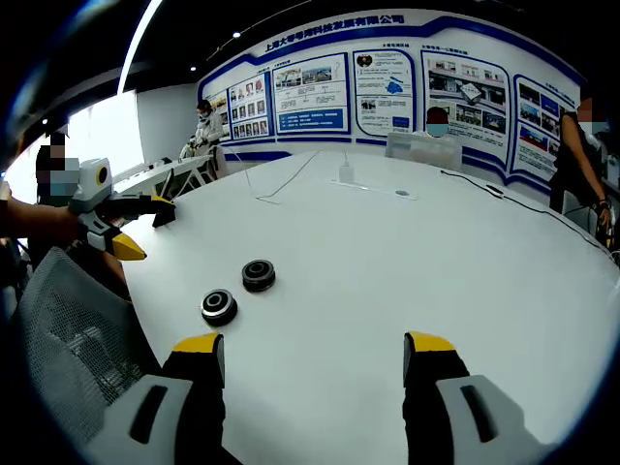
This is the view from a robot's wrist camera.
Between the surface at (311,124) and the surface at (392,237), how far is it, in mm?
2518 millimeters
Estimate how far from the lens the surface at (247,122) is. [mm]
2870 millimeters
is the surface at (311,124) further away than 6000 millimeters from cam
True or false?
false
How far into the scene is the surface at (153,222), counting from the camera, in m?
0.420 meters
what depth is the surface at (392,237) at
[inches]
13.1 inches
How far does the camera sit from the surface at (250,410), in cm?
11.9 centimeters
